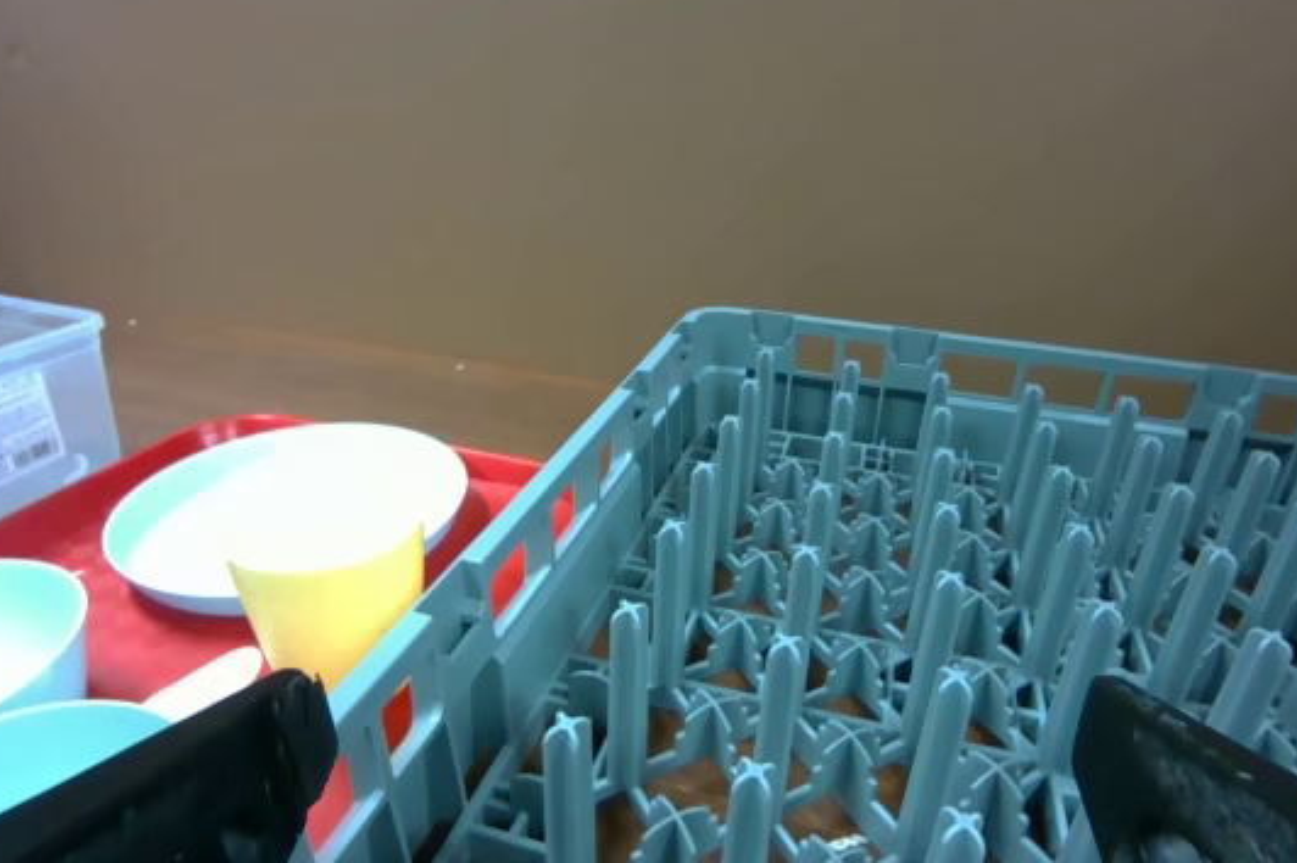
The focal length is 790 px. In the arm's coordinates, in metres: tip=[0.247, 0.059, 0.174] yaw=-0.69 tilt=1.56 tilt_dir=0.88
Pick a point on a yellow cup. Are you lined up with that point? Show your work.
Yellow cup: pixel (323, 535)
Where the gripper would land if lowered straight down: below the picture
Gap right in the picture ≈ -0.145 m
Gap up in the picture ≈ 0.191 m
Picture right, in the arm's axes = (cos(yaw), sin(yaw)) = (cos(-0.69), sin(-0.69)) = (0.771, -0.637)
Picture up, in the arm's axes = (-sin(yaw), cos(yaw)) = (0.637, 0.771)
Move = gap right * picture right + gap up * picture up = -0.145 * (0.771, -0.637) + 0.191 * (0.637, 0.771) = (0.010, 0.240) m
Goal = tip + move = (0.247, 0.059) + (0.010, 0.240) = (0.257, 0.299) m
Distance to move = sqrt(0.010^2 + 0.240^2) = 0.240 m
Lined up (within 0.02 m)? 0.240 >= 0.02, so no
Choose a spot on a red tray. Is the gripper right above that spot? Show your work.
Red tray: pixel (154, 642)
Where the gripper would land if lowered straight down: below the picture
Gap right in the picture ≈ -0.239 m
Gap up in the picture ≈ 0.207 m
Picture right, in the arm's axes = (cos(yaw), sin(yaw)) = (cos(-0.69), sin(-0.69)) = (0.771, -0.637)
Picture up, in the arm's axes = (-sin(yaw), cos(yaw)) = (0.637, 0.771)
Move = gap right * picture right + gap up * picture up = -0.239 * (0.771, -0.637) + 0.207 * (0.637, 0.771) = (-0.052, 0.312) m
Goal = tip + move = (0.247, 0.059) + (-0.052, 0.312) = (0.195, 0.371) m
Distance to move = sqrt((-0.052)^2 + 0.312^2) = 0.316 m
Lined up (within 0.02 m)? 0.316 >= 0.02, so no
